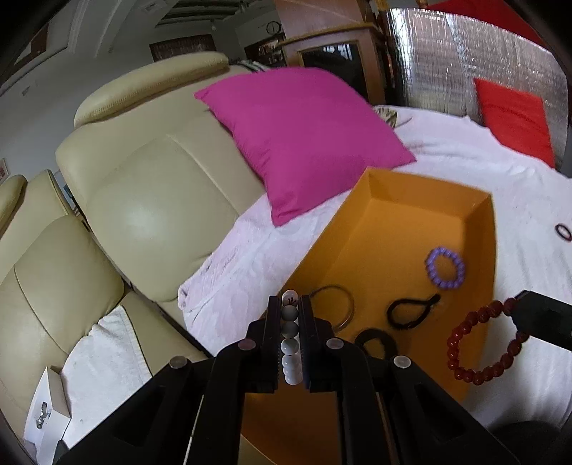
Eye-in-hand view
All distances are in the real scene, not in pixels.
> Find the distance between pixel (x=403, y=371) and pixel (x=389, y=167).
468mm
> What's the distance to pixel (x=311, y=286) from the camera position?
262mm
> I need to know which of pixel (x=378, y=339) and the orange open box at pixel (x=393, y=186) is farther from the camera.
The orange open box at pixel (x=393, y=186)
